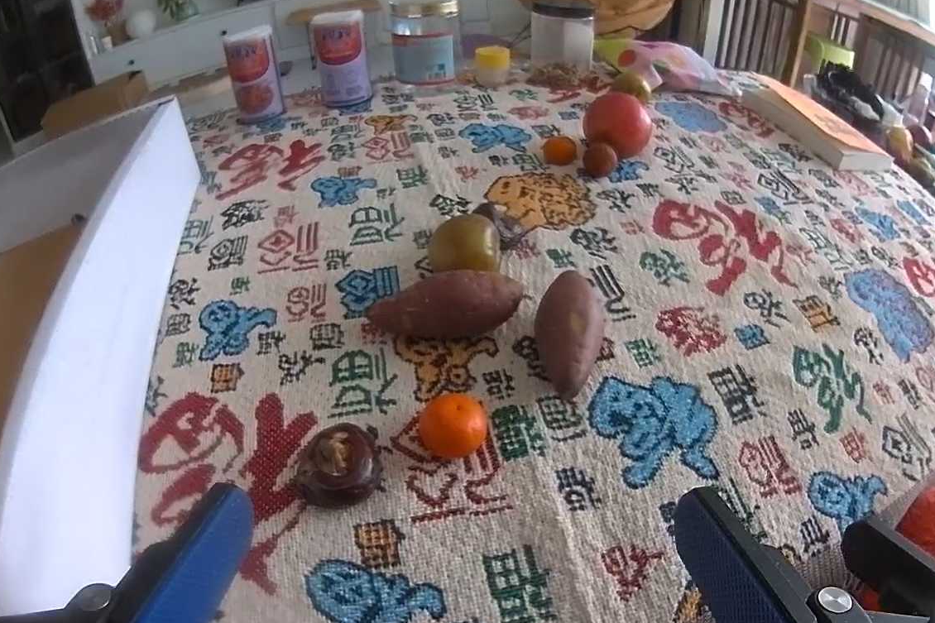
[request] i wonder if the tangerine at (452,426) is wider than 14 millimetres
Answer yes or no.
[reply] yes
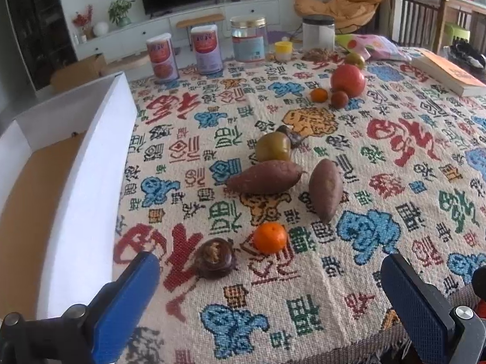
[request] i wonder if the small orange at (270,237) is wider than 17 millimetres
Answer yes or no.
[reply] yes
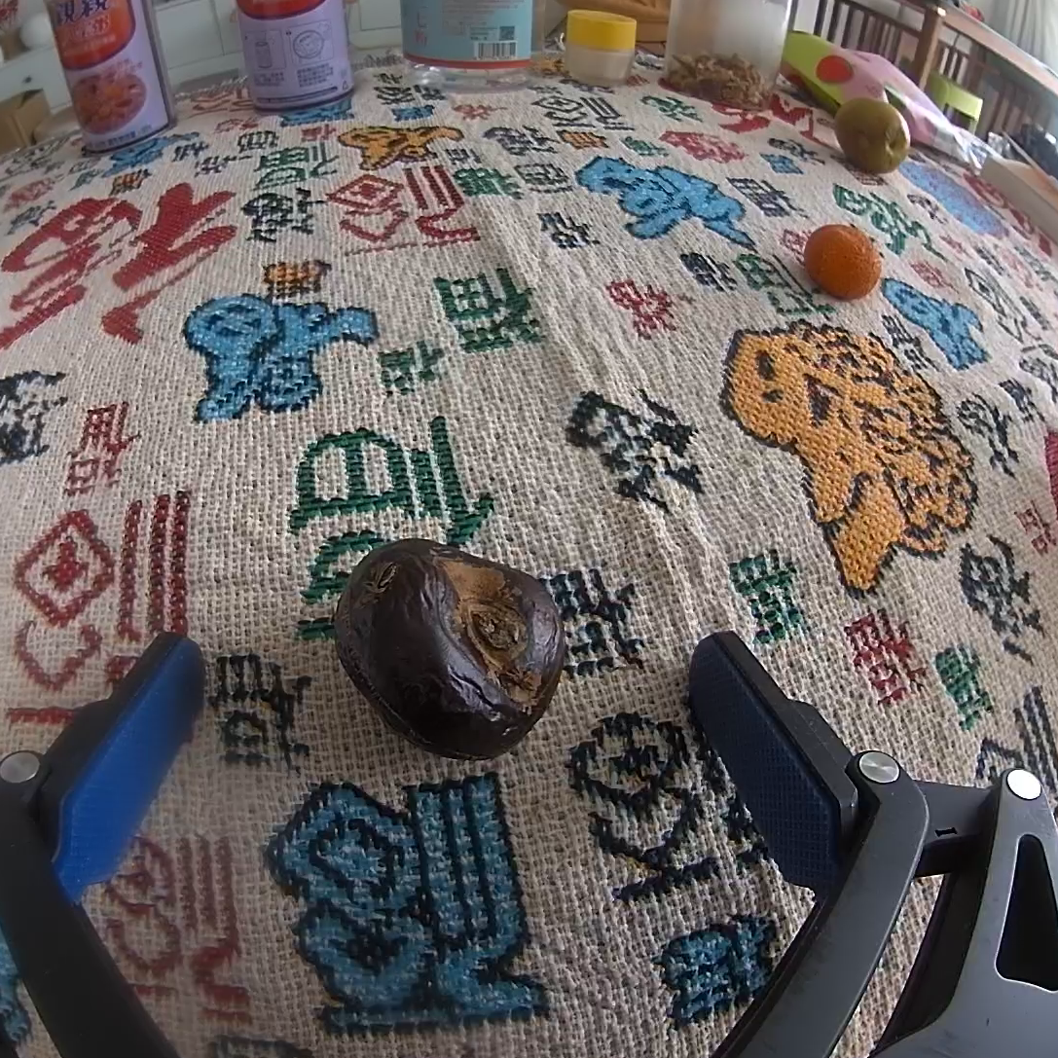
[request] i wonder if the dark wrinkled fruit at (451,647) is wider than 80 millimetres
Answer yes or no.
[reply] no
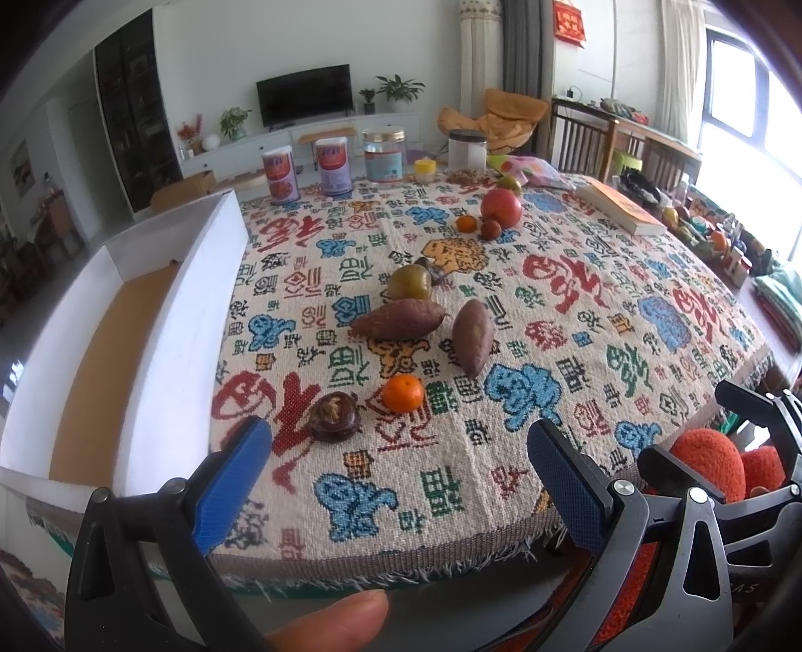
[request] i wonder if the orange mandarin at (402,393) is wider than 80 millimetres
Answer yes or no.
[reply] no
